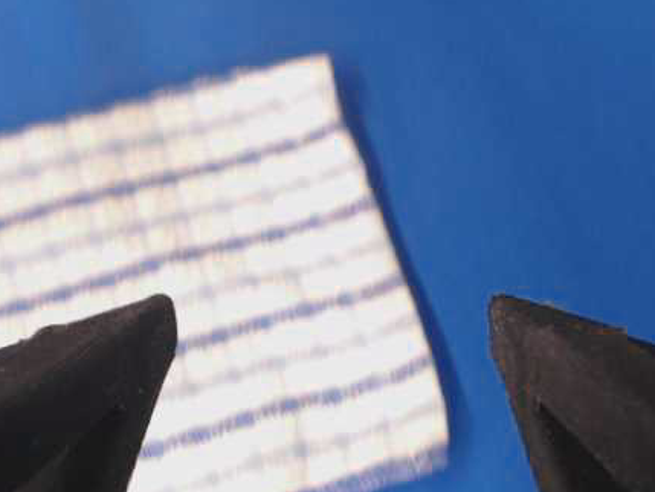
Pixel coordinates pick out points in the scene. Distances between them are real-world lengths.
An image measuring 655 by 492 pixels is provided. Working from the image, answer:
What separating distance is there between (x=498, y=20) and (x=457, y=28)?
1.5 cm

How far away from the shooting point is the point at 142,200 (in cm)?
30.7

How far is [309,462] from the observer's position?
0.28m

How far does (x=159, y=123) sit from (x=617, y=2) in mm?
165

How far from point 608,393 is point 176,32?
0.26 metres

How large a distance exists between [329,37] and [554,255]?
10.5cm

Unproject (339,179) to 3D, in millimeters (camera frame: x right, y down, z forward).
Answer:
(4, -21, 313)

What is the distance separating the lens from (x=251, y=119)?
31.9 cm

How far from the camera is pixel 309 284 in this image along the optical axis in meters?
0.30

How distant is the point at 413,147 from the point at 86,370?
0.22 m

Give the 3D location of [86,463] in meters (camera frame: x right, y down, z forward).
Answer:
(-0.031, 0.028, 0.128)

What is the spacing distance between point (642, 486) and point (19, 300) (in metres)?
0.23

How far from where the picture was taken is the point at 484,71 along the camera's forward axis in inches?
13.14

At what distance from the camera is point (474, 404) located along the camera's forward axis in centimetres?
28.8

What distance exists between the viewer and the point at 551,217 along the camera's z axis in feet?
1.03

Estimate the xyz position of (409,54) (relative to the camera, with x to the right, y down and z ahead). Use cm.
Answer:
(2.8, -6.4, 33.5)

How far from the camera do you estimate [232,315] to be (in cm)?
29.4

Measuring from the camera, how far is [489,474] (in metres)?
0.28
